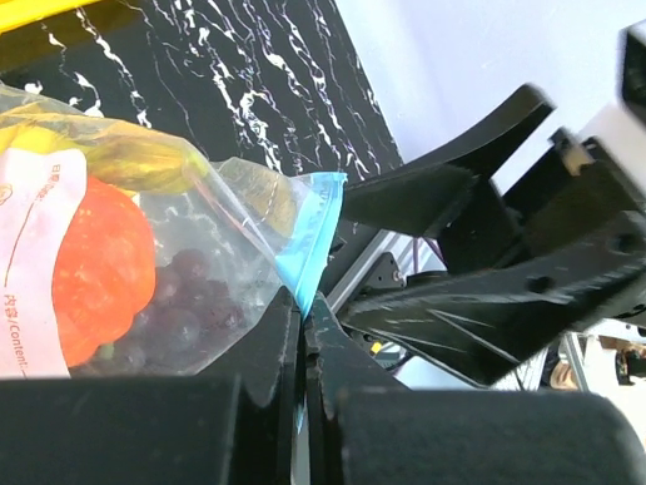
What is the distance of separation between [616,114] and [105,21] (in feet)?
1.248

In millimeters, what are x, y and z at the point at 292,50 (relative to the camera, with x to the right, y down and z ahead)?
(-37, -231, 582)

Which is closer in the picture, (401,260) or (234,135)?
(234,135)

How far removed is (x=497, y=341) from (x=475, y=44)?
0.576 meters

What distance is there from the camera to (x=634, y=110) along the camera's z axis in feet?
0.707

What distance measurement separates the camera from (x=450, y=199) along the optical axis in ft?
0.894

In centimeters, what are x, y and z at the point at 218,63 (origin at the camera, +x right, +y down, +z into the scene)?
(-10.6, -18.1, 48.7)

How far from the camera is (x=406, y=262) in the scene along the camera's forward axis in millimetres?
723

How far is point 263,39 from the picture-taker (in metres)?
0.546

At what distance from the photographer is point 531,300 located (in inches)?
7.55

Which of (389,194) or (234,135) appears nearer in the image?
(389,194)

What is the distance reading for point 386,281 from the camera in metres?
0.661

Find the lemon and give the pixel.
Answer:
(143, 163)

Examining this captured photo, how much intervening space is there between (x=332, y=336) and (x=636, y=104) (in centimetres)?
18.8

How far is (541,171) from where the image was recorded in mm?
253

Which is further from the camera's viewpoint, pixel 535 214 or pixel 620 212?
pixel 535 214

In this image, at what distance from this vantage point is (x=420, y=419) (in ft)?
0.110

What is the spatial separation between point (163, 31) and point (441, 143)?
48.3cm
